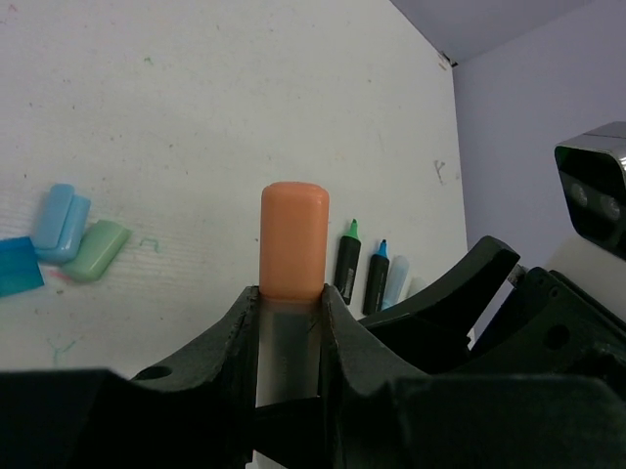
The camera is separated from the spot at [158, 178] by 290 millimeters.
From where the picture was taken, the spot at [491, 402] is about 33 millimeters away.
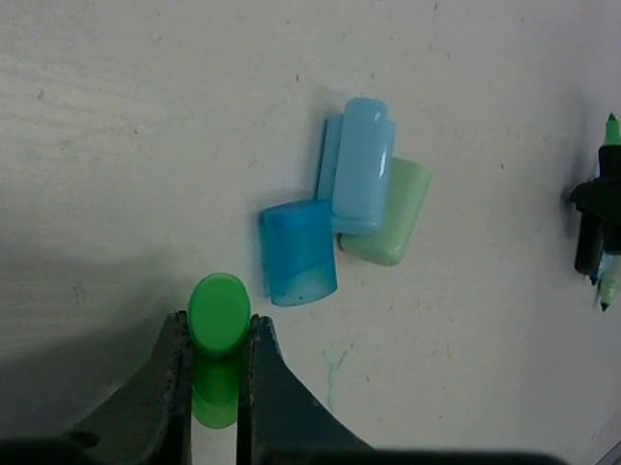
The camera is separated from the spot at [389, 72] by 225 millimeters.
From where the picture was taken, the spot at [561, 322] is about 420 millimeters away.
